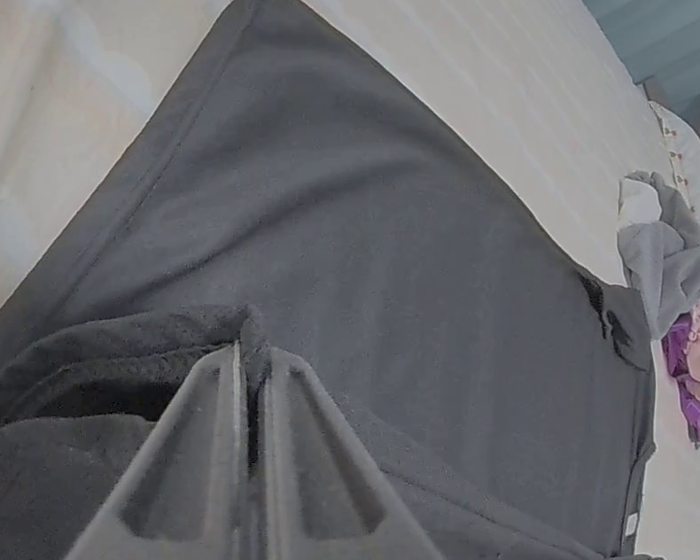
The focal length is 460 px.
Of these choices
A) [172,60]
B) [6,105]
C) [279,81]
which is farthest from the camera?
[279,81]

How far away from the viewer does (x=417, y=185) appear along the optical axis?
274 mm

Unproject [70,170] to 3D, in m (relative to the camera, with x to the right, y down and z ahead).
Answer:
(-0.096, -0.033, 0.137)

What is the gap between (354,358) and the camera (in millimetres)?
209

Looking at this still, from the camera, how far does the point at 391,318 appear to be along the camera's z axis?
23.5 cm

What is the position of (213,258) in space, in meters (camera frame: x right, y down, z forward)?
(-0.051, -0.007, 0.170)

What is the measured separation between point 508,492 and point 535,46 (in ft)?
1.705

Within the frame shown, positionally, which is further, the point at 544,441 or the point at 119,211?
the point at 544,441

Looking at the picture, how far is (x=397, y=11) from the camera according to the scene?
31.0 cm

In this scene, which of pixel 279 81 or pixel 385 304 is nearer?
pixel 279 81

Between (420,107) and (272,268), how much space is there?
6.58 inches

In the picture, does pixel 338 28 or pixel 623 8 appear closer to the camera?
pixel 338 28

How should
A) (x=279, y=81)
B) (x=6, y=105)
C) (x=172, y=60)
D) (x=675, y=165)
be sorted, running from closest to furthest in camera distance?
(x=6, y=105), (x=172, y=60), (x=279, y=81), (x=675, y=165)

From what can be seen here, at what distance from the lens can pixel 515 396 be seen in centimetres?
30.6

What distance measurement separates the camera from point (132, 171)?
0.500ft

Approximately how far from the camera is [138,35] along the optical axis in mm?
159

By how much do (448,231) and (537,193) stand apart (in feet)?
0.565

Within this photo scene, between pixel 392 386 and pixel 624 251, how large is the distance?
48.5 cm

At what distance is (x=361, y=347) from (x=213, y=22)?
6.59 inches

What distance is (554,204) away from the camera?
0.439 m

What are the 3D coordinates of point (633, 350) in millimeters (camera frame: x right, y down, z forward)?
(314, 94, 503)

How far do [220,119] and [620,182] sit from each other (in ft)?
2.210

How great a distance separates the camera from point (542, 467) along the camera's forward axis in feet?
1.044
